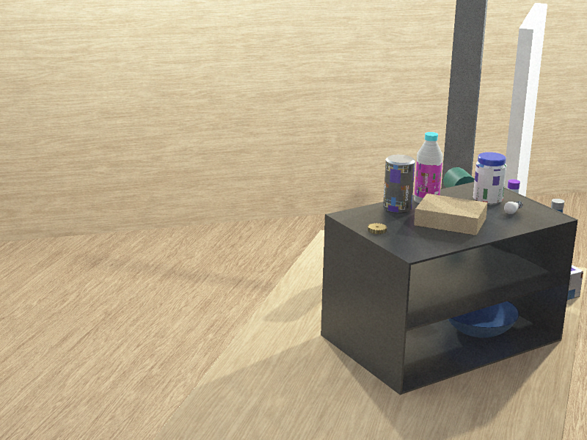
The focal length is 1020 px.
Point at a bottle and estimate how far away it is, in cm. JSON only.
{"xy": [428, 168], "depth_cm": 235.1}
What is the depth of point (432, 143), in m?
2.345
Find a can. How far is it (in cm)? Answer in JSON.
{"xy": [398, 183], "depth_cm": 229.6}
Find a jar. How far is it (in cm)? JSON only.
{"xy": [489, 177], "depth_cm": 236.1}
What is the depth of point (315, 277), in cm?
272.7
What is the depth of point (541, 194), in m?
5.347
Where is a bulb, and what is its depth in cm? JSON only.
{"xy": [512, 207], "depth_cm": 232.1}
